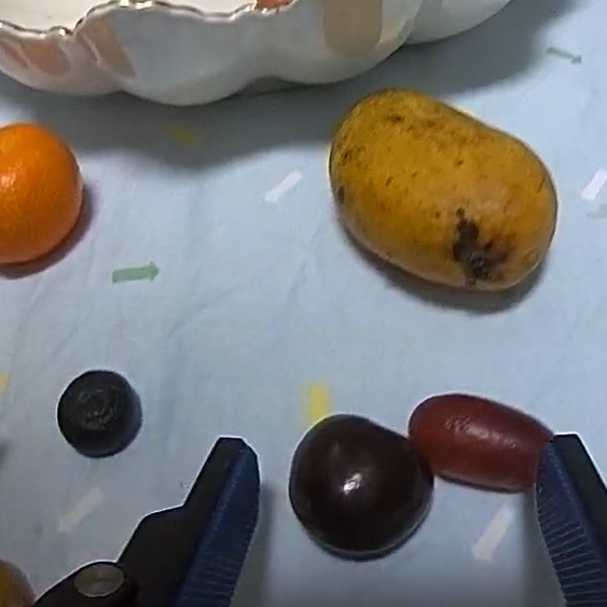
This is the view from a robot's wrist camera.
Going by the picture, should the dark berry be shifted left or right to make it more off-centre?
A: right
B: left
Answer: B
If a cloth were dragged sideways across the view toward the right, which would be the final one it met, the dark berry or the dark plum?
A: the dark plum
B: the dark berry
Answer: A
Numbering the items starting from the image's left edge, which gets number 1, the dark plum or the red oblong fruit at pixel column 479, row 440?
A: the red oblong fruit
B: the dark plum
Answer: B
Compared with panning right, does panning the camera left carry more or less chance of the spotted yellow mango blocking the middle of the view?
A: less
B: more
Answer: A
